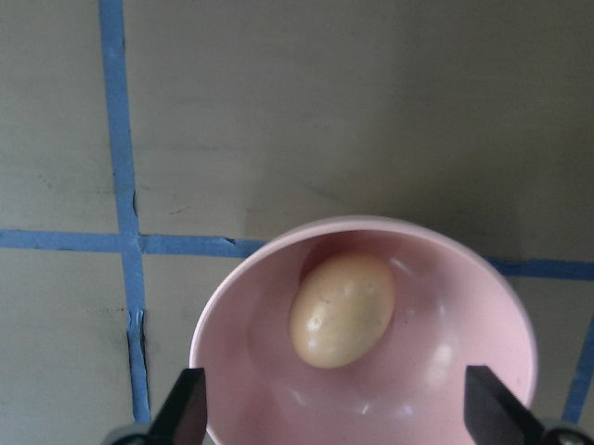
The camera sees the egg at a depth of 18.4 cm.
A gripper closing on the egg needs an opening of about 4.2 cm.
